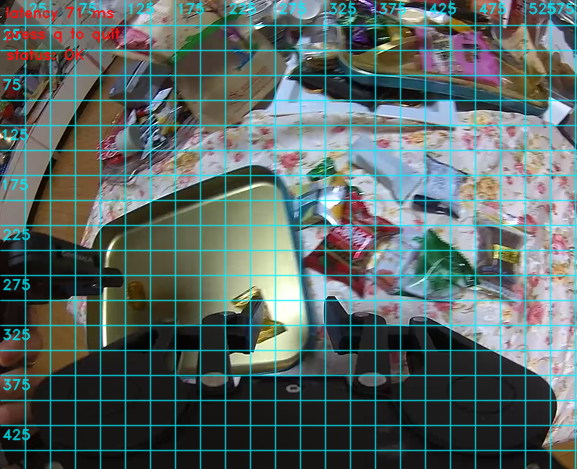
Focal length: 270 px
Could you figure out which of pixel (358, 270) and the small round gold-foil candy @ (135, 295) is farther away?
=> Looks like the small round gold-foil candy @ (135, 295).
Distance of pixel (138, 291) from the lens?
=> Around 29.6 cm.
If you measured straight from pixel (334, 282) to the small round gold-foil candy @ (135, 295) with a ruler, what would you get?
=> Roughly 24.3 cm.
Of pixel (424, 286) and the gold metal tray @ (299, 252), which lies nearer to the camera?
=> Pixel (424, 286).
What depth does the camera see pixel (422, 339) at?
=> Maybe 7.2 cm.
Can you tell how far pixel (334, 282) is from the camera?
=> Pixel (334, 282) sits about 24.9 cm away.
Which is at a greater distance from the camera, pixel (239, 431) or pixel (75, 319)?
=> I'd go with pixel (75, 319).
